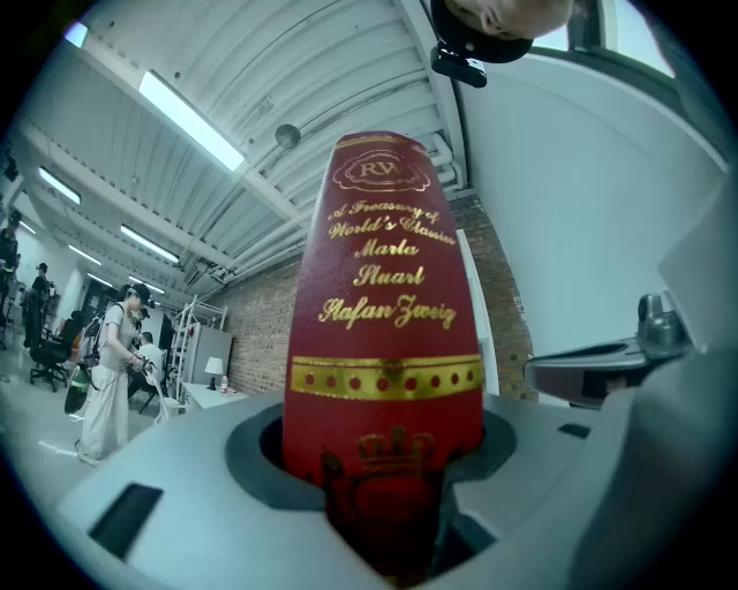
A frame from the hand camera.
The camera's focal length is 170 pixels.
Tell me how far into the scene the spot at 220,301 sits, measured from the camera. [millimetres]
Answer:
About 3121 millimetres from the camera.
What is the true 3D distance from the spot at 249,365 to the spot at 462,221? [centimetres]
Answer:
Estimated: 283.5 centimetres.
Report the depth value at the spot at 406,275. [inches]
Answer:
Around 2.4 inches.
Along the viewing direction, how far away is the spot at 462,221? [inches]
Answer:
Depth: 50.7 inches.
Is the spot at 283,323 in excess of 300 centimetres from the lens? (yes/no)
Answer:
no
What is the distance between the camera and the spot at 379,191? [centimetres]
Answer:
Maybe 7.3 centimetres.
